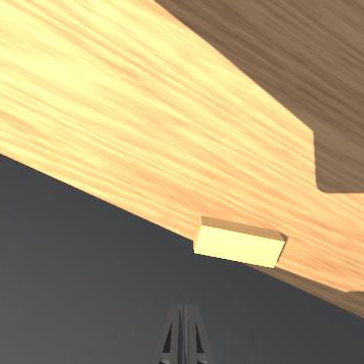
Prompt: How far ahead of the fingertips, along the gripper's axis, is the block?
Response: 5.9 cm

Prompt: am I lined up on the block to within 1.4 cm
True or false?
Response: false

